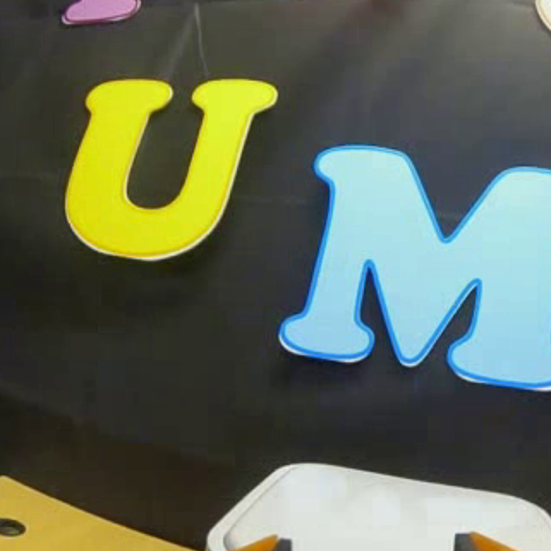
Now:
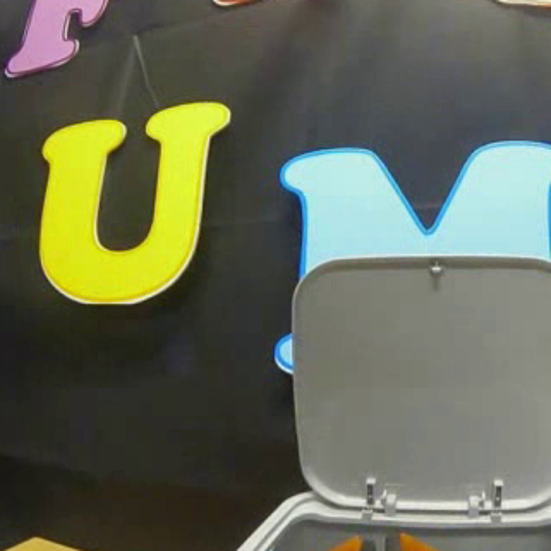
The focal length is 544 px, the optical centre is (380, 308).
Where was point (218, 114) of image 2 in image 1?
[265, 93]
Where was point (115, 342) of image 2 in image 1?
[123, 296]
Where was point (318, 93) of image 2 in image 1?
[363, 90]
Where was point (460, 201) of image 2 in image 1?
[481, 217]
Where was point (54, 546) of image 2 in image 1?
[21, 487]
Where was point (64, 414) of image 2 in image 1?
[57, 360]
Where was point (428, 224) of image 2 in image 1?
[447, 232]
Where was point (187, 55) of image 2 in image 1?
[244, 32]
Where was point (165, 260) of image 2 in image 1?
[189, 224]
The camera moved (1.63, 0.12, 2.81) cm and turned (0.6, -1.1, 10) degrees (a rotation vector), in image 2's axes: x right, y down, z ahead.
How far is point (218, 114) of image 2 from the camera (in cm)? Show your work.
In image 1: (265, 93)
Lens distortion: too large to triangulate
Estimated depth: about 64.0 cm
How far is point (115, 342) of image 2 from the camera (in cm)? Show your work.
In image 1: (123, 296)
Lens distortion: too large to triangulate
Estimated depth: about 64.8 cm
